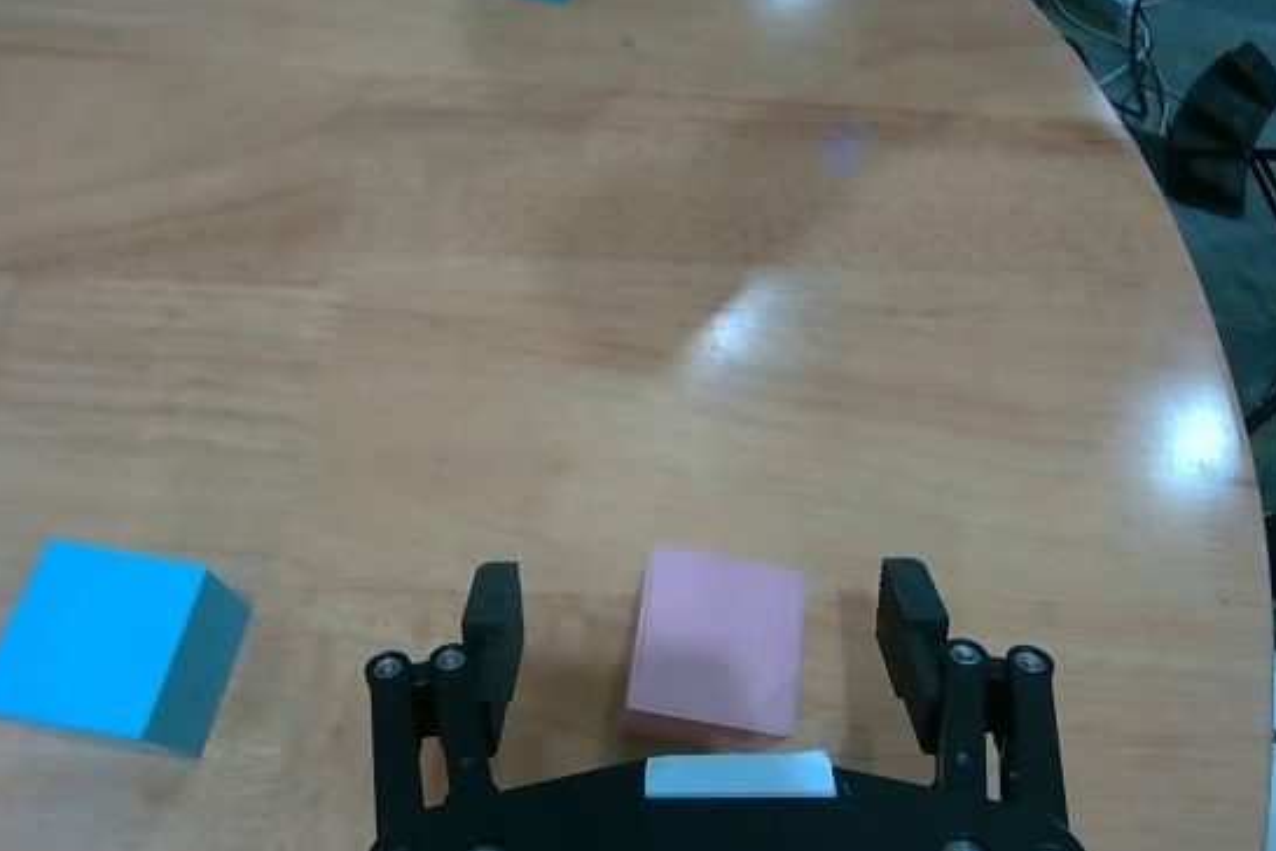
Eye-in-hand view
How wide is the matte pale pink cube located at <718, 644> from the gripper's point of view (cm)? Roughly 3.0 cm.
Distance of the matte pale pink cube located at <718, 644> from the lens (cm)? Roughly 16.6 cm.
